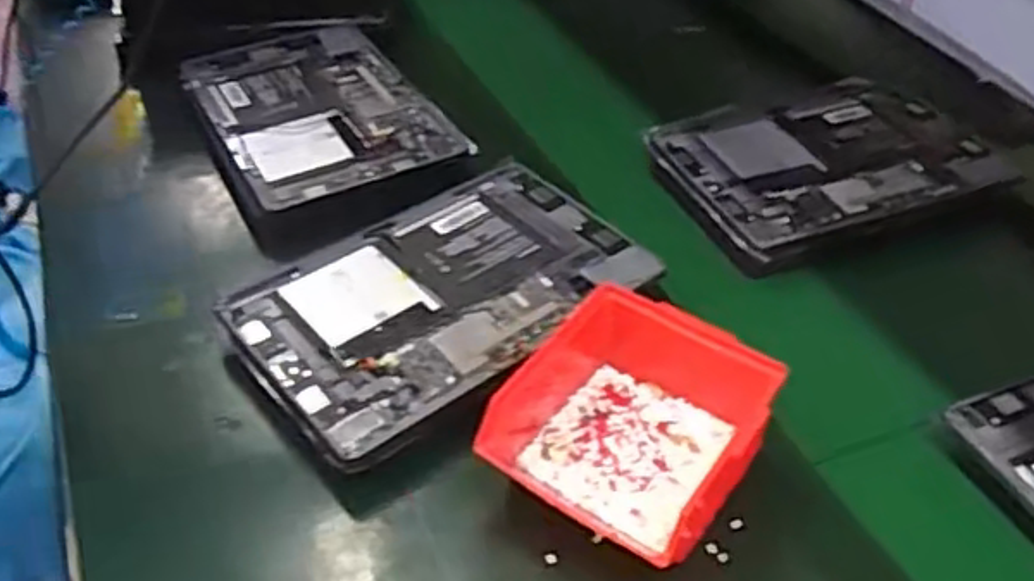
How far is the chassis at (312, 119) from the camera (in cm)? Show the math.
Opposite edges: (181, 66), (476, 152)
True span: about 26.2 cm
Apparent span = sqrt((476 - 181)^2 + (152 - 66)^2) = 307 px
Focal length: about 980 px
Distance from the camera = focal length * true span / apparent span = 980 * 26.2 / 307 = 83.6 cm
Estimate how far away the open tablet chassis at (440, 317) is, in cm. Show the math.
Opposite edges: (272, 403), (582, 203)
True span: about 24.2 cm
Apparent span = sqrt((582 - 272)^2 + (403 - 203)^2) = 369 px
Distance from the camera = focal length * true span / apparent span = 980 * 24.2 / 369 = 64.3 cm
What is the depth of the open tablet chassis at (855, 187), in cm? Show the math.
Opposite edges: (643, 136), (1020, 178)
True span: about 30.8 cm
Apparent span = sqrt((1020 - 643)^2 + (178 - 136)^2) = 379 px
Distance from the camera = focal length * true span / apparent span = 980 * 30.8 / 379 = 79.6 cm
